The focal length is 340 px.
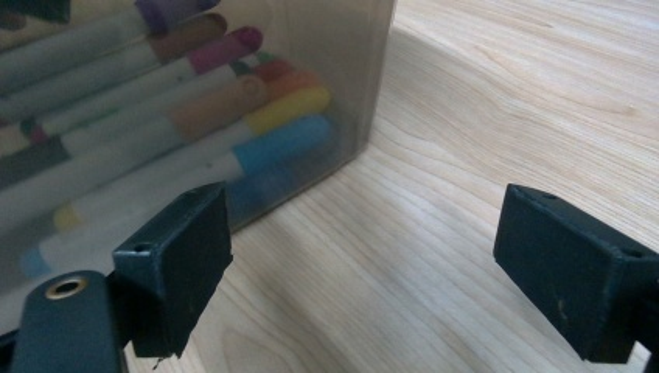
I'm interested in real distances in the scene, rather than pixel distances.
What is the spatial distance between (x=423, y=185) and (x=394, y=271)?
0.046m

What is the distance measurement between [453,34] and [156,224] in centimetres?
23.8

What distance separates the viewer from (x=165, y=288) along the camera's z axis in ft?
0.210

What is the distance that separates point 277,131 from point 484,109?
0.119 metres

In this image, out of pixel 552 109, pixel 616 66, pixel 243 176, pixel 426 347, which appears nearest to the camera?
pixel 426 347

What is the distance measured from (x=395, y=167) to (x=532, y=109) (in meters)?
0.089

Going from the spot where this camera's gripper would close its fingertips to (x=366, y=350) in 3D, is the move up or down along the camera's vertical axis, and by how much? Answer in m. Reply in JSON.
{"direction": "down", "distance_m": 0.051}

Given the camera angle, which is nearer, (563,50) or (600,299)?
(600,299)

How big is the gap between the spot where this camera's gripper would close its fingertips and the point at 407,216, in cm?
4.6

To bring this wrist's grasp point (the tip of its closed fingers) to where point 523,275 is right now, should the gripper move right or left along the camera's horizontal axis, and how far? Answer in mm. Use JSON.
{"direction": "right", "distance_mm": 41}

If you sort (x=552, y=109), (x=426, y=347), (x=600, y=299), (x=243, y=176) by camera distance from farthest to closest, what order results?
(x=552, y=109) → (x=243, y=176) → (x=426, y=347) → (x=600, y=299)

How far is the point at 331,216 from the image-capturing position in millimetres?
152

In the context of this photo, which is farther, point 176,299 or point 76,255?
point 76,255

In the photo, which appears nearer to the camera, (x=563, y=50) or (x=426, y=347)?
(x=426, y=347)

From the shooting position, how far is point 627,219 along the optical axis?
14.2 centimetres

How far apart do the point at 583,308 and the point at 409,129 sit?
12.8 cm

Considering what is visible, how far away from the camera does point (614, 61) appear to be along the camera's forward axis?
0.686 feet

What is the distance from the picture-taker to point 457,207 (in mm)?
151

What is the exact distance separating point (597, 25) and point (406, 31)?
13.2 centimetres

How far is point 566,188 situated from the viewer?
15.3cm

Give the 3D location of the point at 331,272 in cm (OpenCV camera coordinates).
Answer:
(0.1, 3.5, 13.6)

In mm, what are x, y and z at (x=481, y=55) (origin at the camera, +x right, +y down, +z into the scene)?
(100, -86, 222)

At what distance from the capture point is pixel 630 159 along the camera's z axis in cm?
16.1

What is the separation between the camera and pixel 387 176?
0.538ft

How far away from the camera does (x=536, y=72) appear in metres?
0.207

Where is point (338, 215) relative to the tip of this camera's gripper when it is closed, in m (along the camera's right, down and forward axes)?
(-0.005, 0.007, 0.040)

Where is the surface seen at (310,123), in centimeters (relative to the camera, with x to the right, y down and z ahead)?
(-0.8, -2.8, 15.1)
